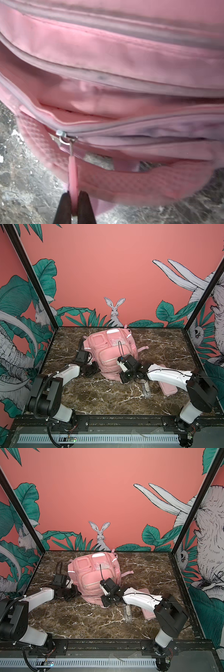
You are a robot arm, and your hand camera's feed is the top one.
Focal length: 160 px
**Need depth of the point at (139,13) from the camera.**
roughly 94 mm

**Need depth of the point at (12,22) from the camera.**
roughly 102 mm

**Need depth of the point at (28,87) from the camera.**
roughly 105 mm

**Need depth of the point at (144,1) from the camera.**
roughly 95 mm

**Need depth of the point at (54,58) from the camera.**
roughly 100 mm

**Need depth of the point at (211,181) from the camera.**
roughly 160 mm

